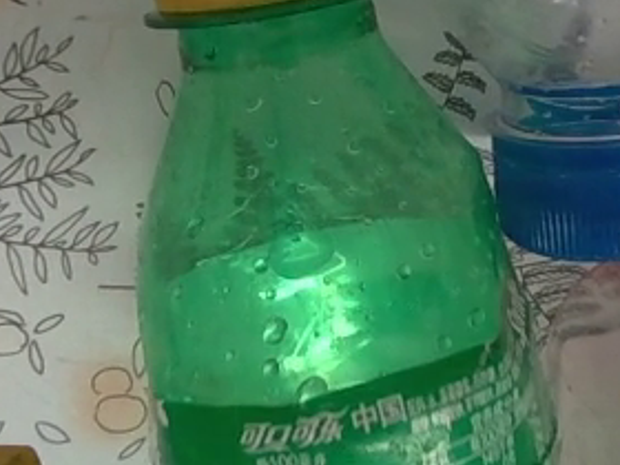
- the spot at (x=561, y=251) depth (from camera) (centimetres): 12.6
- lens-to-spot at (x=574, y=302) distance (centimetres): 16.8
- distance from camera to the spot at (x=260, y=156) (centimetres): 10.4
